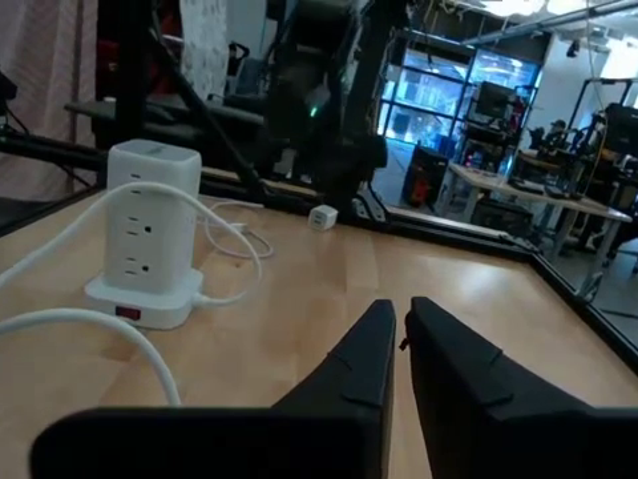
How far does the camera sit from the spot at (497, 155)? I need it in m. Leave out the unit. 4.39
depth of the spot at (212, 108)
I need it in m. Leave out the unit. 1.13
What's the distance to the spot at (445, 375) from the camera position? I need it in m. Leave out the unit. 0.07
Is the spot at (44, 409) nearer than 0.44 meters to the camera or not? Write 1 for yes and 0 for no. 1
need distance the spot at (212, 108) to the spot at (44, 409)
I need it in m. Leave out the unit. 0.96
